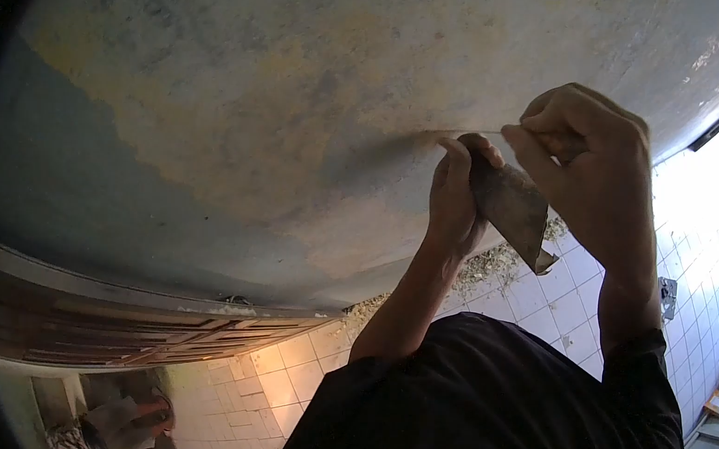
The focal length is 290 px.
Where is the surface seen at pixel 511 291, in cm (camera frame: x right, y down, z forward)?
(80.0, 35.8, 133.4)

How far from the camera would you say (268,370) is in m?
1.462

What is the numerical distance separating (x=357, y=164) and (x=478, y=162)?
0.411ft

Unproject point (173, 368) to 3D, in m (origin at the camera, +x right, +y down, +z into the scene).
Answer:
(-1.438, 1.033, 1.603)

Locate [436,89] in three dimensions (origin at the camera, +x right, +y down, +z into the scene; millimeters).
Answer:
(62, -118, 220)

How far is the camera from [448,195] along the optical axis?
0.279 metres

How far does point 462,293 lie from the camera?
1.396 meters

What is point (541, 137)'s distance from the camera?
156mm

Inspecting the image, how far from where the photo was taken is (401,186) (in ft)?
1.246

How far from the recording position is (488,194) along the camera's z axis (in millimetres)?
258

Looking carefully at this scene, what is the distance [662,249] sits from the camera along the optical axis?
3.703ft

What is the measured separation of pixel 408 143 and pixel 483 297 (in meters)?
1.324

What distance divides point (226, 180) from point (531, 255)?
0.916 feet

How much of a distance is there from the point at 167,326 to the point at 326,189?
508 mm

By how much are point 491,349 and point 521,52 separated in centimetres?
34.5

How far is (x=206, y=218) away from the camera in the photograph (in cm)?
27.6

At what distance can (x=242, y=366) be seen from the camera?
151.6 cm

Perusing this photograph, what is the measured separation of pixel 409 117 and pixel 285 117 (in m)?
0.113
